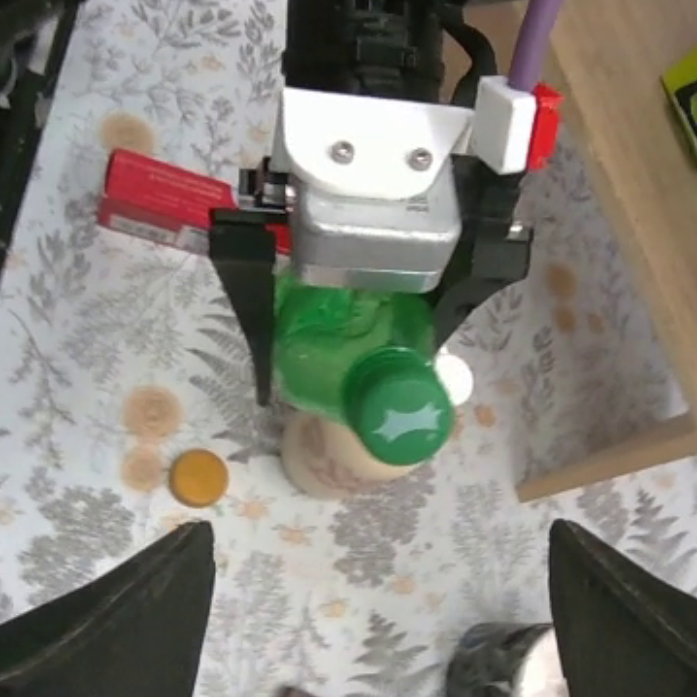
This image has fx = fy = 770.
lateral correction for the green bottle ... left
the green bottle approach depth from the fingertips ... 13 cm
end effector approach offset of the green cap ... 7 cm
